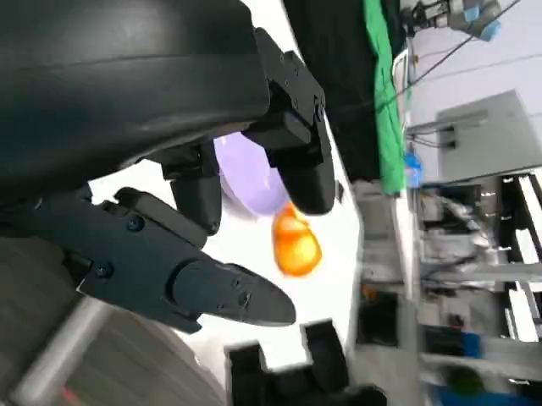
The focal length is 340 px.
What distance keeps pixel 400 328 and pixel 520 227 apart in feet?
7.766

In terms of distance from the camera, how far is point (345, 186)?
795 mm

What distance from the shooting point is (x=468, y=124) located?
1.413 metres

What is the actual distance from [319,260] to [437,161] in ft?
4.175

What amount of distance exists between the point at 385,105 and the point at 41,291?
1.032 m

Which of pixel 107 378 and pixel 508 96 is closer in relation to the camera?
pixel 107 378

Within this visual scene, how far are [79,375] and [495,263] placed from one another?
7.568 ft

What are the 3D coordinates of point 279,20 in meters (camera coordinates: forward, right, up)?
(0.527, 0.006, 0.293)

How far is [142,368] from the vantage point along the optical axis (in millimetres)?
1068

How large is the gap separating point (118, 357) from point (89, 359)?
99 millimetres

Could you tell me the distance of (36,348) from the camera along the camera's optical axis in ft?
2.710

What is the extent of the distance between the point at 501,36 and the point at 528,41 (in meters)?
0.131

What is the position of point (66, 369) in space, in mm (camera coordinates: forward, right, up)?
(837, -531, -421)

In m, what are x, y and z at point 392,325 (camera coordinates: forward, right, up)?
(2.250, 0.792, -0.824)

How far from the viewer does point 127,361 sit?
1020 mm

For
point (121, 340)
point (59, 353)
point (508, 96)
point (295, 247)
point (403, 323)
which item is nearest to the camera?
point (295, 247)

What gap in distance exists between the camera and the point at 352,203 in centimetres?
84.0

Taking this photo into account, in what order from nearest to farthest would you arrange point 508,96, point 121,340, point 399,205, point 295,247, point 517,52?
1. point 295,247
2. point 121,340
3. point 399,205
4. point 508,96
5. point 517,52

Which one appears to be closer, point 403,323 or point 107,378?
point 107,378

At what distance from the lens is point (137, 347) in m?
1.060

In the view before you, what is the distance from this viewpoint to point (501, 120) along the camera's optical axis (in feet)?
4.423

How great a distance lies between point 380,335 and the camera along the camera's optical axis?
225.4 cm

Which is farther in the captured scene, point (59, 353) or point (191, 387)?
point (191, 387)
